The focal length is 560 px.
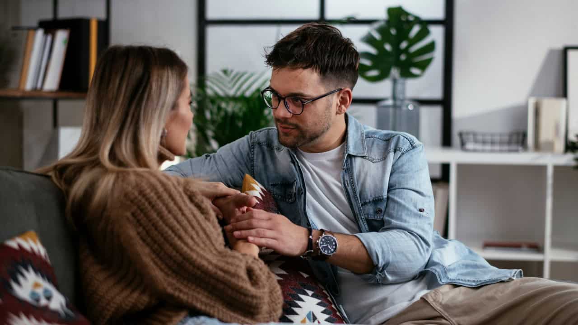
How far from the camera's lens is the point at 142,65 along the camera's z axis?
128 centimetres

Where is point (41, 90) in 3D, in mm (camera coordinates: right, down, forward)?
(-1383, -402, 3125)

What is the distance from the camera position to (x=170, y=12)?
12.2 ft

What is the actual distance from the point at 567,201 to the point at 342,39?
233cm

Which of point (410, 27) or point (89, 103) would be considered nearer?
point (89, 103)

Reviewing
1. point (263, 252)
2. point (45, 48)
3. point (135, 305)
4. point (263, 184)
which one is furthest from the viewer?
point (45, 48)

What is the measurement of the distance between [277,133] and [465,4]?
7.15 ft

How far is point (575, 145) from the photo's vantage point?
122 inches

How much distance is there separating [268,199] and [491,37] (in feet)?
8.03

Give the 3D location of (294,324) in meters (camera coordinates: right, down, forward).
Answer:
(0.01, 0.31, 1.07)

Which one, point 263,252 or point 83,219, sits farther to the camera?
point 263,252

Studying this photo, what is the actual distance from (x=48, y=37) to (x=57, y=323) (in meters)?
2.55

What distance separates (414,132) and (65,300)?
2.63 meters

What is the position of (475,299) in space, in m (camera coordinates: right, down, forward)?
(0.54, 0.40, 1.62)

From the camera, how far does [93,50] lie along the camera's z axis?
316 cm

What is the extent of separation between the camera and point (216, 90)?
12.0 feet

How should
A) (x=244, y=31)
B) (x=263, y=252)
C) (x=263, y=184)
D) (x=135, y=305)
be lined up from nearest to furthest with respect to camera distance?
(x=135, y=305) < (x=263, y=252) < (x=263, y=184) < (x=244, y=31)

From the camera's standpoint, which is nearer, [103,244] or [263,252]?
[103,244]

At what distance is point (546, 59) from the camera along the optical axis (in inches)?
137

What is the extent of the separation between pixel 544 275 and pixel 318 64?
215 cm

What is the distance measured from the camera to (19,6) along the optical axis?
377 centimetres

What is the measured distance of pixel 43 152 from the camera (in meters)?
3.79

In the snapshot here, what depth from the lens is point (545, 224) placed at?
3.23 metres
